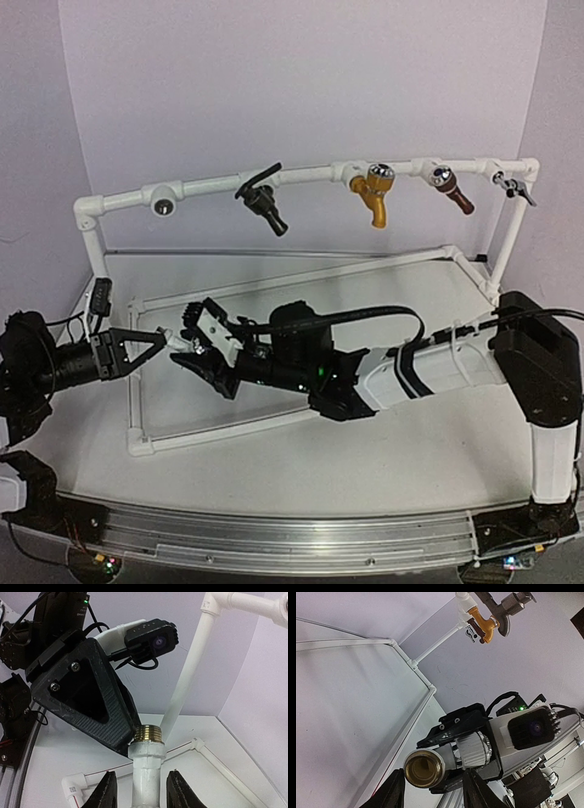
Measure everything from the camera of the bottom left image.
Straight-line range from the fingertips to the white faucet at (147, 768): 0.015 meters.
